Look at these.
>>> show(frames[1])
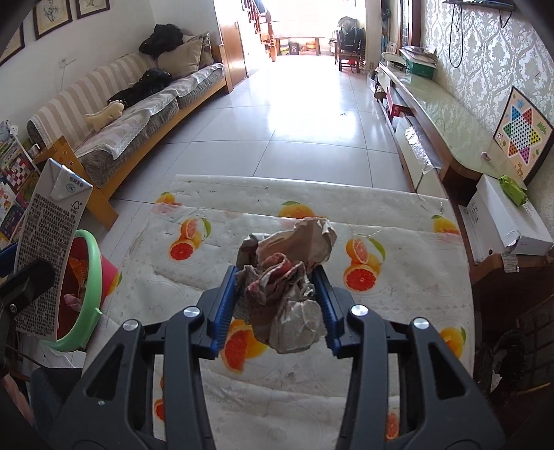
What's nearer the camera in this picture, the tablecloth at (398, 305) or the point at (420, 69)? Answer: tablecloth at (398, 305)
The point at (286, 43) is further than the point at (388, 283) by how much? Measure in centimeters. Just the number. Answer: 324.8
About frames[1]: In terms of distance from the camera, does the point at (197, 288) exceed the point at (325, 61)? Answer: No.
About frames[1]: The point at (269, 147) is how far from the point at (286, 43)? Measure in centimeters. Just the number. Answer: 405.0
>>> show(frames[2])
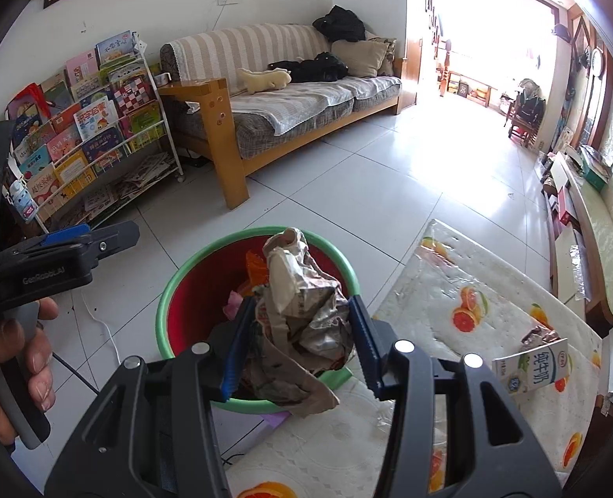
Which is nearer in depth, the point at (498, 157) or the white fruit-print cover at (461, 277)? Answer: white fruit-print cover at (461, 277)
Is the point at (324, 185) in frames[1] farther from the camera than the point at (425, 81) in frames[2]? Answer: No.
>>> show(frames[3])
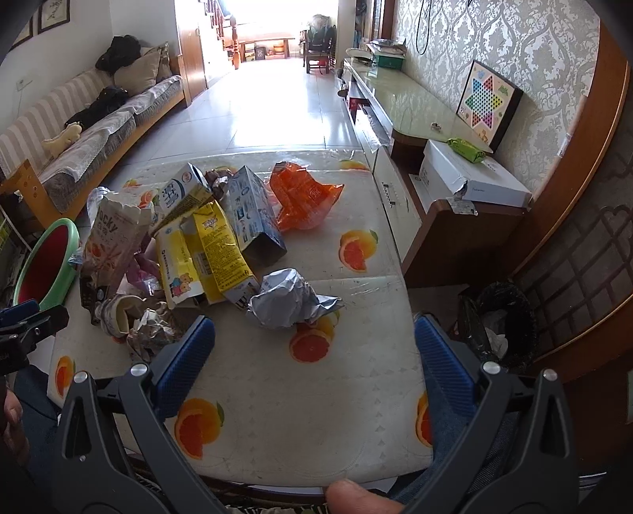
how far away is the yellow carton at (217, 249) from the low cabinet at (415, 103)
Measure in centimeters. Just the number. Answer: 103.9
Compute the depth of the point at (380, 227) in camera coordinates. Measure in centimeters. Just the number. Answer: 34.2
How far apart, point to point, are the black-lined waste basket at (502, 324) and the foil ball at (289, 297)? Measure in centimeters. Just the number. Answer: 63.7
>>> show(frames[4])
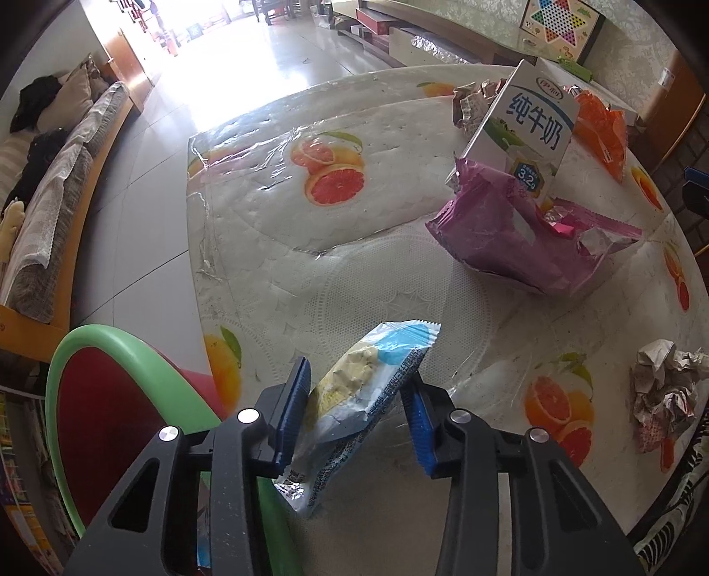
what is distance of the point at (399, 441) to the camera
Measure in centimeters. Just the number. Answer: 12.0
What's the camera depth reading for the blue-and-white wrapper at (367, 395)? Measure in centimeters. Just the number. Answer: 9.3
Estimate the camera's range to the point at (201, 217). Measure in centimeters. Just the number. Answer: 17.3
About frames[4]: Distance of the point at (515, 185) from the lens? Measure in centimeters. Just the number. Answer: 10.3
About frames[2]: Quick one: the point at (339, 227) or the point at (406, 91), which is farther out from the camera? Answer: point at (406, 91)
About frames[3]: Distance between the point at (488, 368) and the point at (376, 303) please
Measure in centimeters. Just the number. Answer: 21.0
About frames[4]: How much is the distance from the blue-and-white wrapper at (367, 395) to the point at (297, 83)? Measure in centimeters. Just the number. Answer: 144.7
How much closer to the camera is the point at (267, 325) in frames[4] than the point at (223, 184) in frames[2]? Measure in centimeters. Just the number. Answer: 83.3
